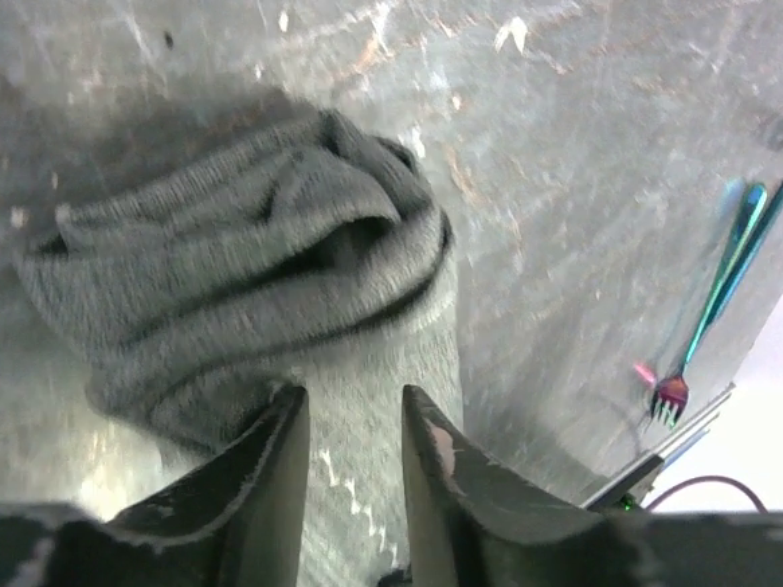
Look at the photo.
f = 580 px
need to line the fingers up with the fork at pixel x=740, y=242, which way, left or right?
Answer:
To grasp the fork at pixel x=740, y=242, the jaws have to slide right.
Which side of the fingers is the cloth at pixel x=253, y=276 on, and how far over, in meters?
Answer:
The lateral move that lines the hand up with the cloth at pixel x=253, y=276 is 0.020 m left.
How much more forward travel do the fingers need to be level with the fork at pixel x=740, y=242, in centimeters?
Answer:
Looking down the gripper's axis, the fingertips are behind the fork at pixel x=740, y=242 by 19.3 cm.
